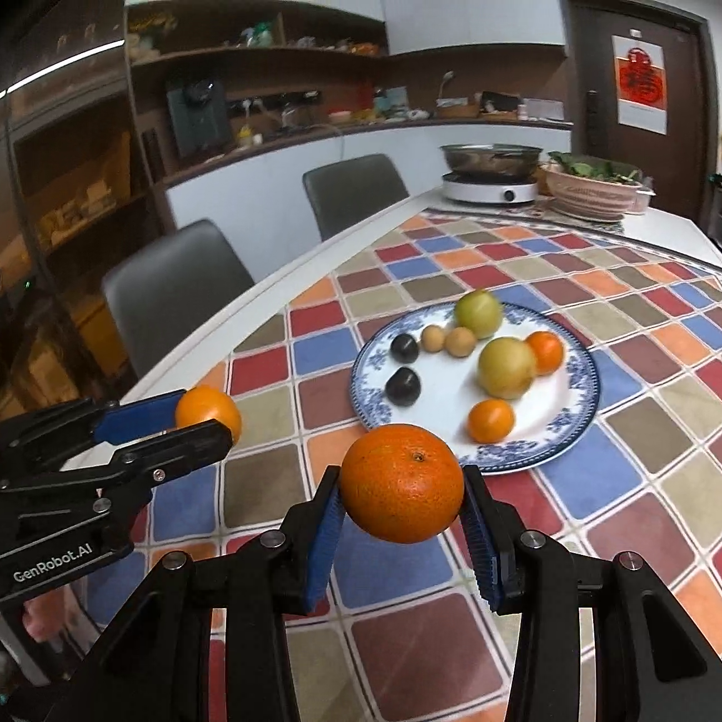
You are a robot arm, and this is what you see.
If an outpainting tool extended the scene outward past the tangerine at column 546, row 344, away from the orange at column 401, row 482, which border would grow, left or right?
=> right
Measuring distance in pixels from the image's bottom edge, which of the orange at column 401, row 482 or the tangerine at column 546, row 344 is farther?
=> the tangerine
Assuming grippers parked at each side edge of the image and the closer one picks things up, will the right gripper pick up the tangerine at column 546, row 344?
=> yes
